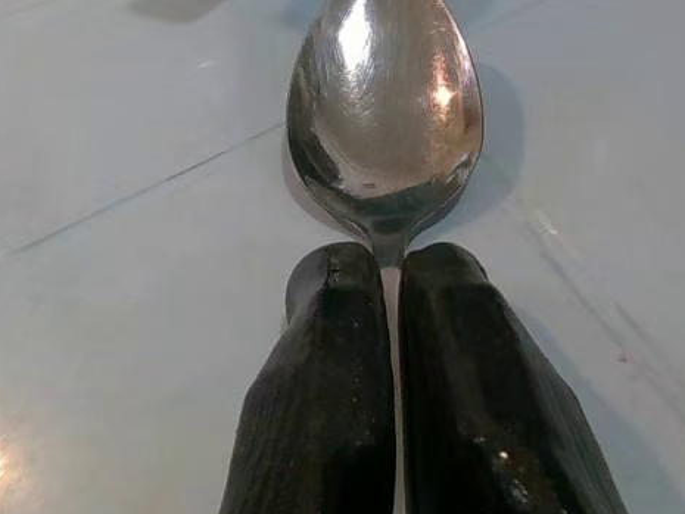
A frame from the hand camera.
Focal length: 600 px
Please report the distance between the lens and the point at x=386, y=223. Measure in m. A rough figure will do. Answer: 0.12 meters from the camera.
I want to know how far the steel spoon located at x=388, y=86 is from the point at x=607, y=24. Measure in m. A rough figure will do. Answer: Just about 0.07 meters.
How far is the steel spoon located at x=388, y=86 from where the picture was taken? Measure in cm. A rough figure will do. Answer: Roughly 12 centimeters from the viewpoint.
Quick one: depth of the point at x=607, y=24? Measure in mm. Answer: It's roughly 154 millimeters from the lens.
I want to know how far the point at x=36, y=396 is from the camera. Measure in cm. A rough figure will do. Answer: Roughly 10 centimeters.
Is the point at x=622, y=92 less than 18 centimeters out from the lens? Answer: yes
